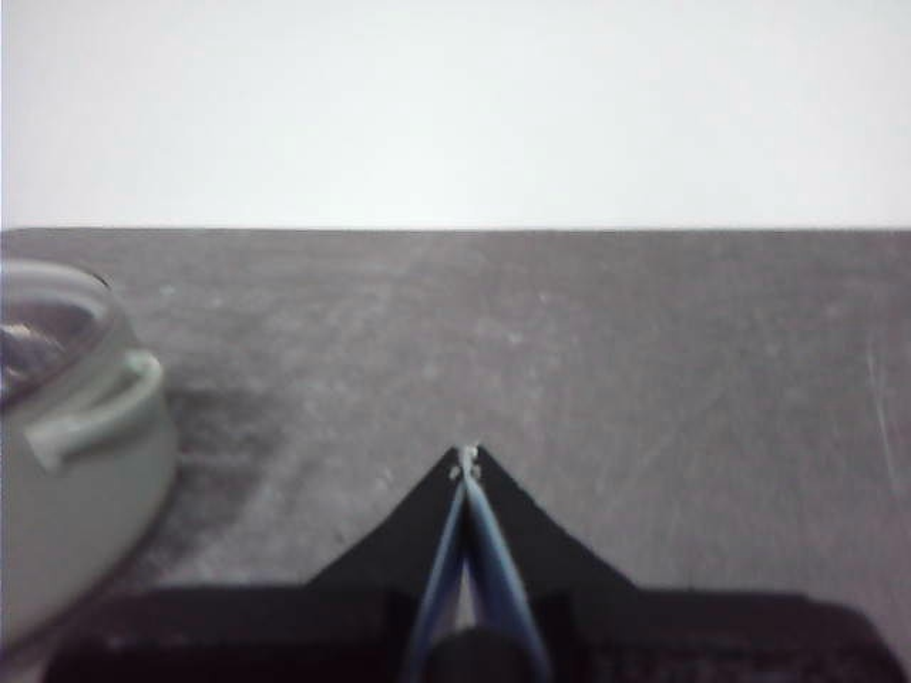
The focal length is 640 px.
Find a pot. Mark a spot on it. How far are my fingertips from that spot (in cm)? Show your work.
Where the fingertips would meet: pixel (466, 463), depth: about 13.4 cm
Pot: pixel (71, 470), depth: about 30.5 cm
Ahead = object depth - fingertip depth = 30.5 - 13.4 = 17.1 cm
Right of the fingertips: about -18.7 cm
Down from the fingertips: about 3.6 cm
Straight-line distance = sqrt(ahead^2 + right^2 + down^2) = sqrt(17.1^2 + (-18.7)^2 + 3.6^2) = 25.6 cm
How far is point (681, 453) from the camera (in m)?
0.419
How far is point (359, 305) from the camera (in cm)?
64.8
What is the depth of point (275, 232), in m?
0.864
